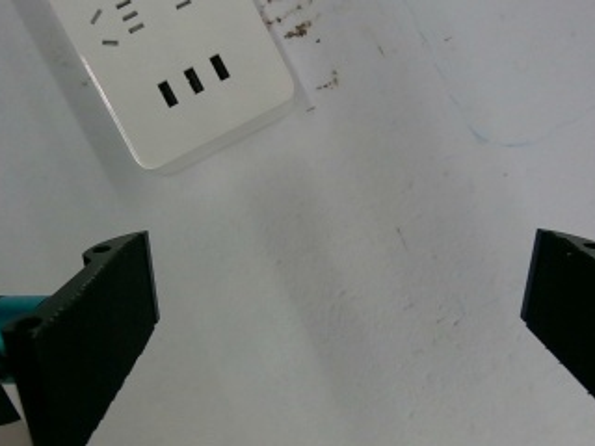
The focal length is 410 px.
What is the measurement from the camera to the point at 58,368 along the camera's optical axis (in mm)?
63

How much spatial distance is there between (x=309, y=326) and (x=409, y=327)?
0.189ft

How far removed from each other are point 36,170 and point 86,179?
2.7 centimetres

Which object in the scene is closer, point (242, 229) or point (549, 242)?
point (549, 242)

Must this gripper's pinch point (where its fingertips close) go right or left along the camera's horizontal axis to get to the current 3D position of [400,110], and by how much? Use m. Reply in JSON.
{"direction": "right", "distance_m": 0.050}

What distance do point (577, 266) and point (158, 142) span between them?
171mm

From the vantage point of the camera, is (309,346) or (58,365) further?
(309,346)

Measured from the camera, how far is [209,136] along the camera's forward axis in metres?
0.19

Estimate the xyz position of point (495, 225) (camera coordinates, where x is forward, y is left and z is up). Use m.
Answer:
(0.232, -0.113, -0.002)

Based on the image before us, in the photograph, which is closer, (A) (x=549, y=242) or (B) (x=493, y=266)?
(A) (x=549, y=242)

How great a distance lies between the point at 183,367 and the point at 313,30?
0.20m

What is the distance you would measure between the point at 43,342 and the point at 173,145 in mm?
144

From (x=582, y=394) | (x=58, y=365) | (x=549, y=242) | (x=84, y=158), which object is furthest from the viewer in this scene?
(x=582, y=394)

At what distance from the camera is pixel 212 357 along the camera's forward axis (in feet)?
0.74

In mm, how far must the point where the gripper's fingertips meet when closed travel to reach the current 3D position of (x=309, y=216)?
113

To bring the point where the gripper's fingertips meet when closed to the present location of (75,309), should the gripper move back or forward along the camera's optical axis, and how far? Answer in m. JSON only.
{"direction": "back", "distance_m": 0.044}

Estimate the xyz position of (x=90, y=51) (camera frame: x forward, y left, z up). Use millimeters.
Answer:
(189, 98, 81)

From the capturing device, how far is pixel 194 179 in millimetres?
221

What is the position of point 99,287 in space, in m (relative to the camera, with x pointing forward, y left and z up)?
(0.076, 0.038, -0.012)

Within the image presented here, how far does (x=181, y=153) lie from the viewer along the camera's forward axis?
0.19 metres

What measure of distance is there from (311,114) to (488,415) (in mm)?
202

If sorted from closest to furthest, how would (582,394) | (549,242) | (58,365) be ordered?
(58,365) < (549,242) < (582,394)

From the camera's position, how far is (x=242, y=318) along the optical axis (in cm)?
22.5

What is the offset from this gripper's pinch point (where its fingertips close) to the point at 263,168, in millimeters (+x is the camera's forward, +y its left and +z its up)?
(111, 27, 37)

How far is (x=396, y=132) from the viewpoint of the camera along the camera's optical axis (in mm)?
227

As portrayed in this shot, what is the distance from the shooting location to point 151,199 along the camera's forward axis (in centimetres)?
22.0

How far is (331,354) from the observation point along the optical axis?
0.23 metres
